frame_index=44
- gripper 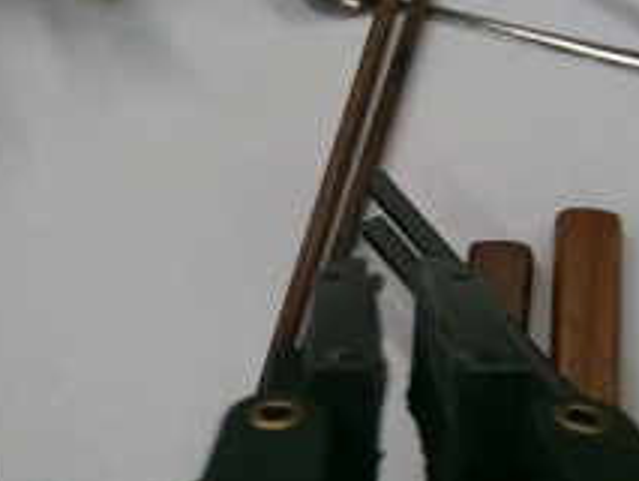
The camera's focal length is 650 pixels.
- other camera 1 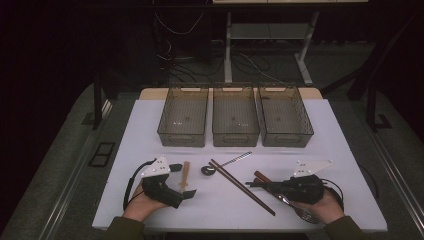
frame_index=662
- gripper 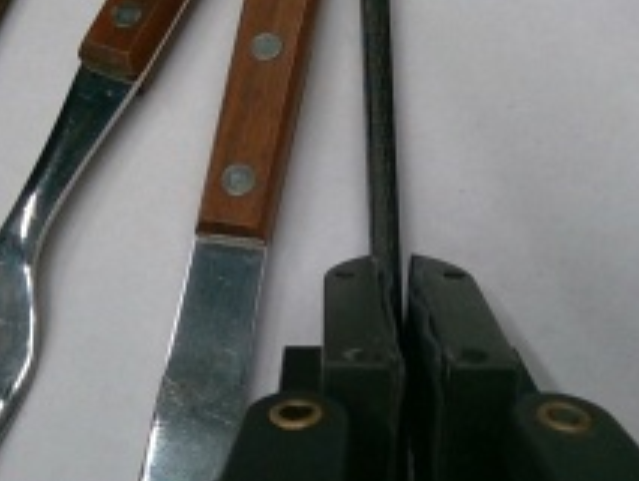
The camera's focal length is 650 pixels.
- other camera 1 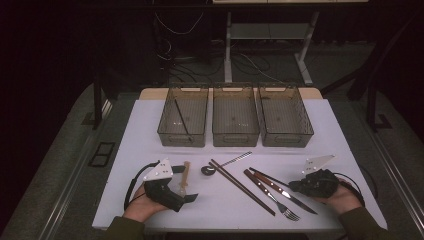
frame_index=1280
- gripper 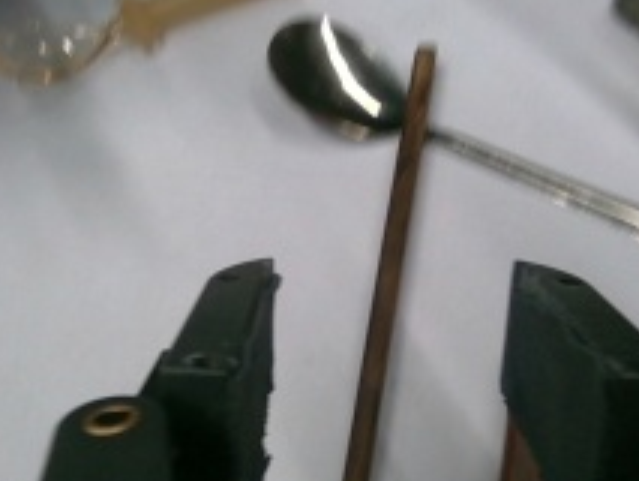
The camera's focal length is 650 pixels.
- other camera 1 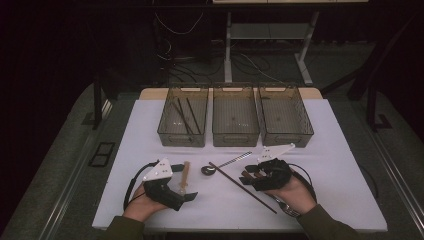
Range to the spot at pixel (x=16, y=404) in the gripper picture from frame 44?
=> 17.3 cm
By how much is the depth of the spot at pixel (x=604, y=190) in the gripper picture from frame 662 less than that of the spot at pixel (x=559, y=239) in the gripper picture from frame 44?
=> 4.4 cm
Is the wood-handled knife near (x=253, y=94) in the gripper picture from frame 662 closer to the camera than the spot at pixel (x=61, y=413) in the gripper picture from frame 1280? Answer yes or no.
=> yes
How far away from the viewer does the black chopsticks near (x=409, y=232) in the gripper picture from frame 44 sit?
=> 17.7 cm
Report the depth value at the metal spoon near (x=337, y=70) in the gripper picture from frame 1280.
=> 20.5 cm
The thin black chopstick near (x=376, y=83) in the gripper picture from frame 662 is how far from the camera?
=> 12.5 cm
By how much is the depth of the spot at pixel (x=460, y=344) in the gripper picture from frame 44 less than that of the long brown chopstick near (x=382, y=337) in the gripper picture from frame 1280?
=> 9.1 cm
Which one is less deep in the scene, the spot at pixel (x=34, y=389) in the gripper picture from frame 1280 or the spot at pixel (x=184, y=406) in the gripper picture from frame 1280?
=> the spot at pixel (x=184, y=406) in the gripper picture from frame 1280
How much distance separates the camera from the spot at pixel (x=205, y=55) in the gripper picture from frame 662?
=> 13.3 cm
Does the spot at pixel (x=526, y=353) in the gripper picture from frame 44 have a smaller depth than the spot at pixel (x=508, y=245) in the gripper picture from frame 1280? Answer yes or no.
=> yes
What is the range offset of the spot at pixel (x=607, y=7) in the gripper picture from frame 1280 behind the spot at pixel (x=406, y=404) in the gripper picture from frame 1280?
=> 6.5 cm
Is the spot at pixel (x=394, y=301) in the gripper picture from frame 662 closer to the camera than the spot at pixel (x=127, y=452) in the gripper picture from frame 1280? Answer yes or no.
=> no
